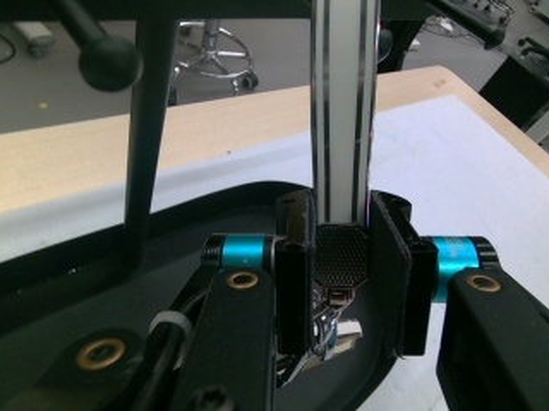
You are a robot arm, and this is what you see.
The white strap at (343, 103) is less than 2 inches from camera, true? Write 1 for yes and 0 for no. 0
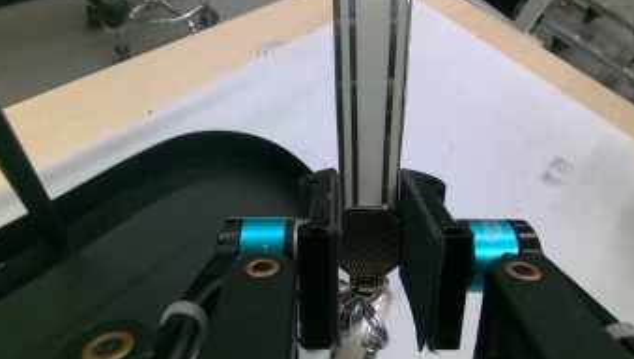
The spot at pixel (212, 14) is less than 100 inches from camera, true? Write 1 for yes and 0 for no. 1
